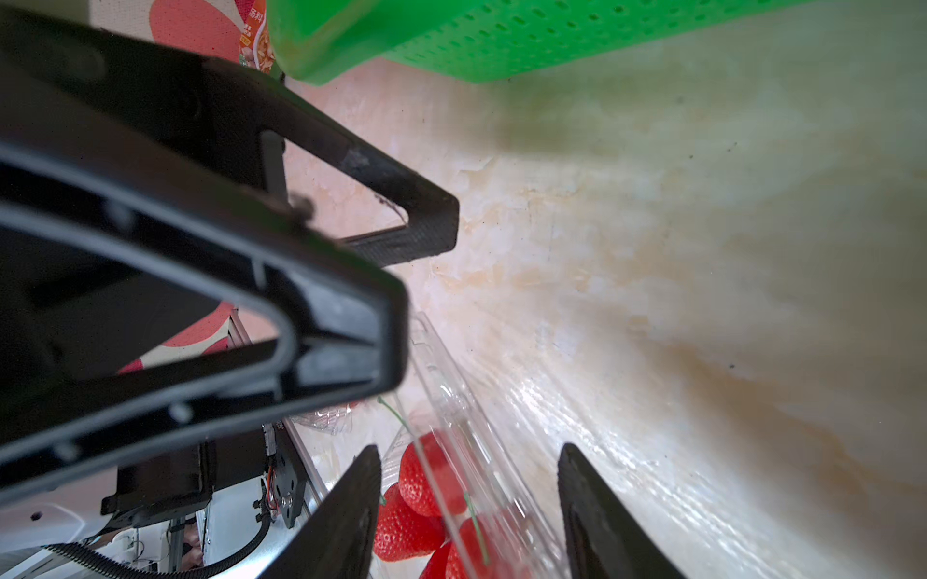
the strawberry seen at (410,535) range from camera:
17.3 cm
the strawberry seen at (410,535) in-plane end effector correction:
2.9 cm to the left and 10.1 cm down
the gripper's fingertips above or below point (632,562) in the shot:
above
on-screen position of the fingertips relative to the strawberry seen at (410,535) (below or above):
above
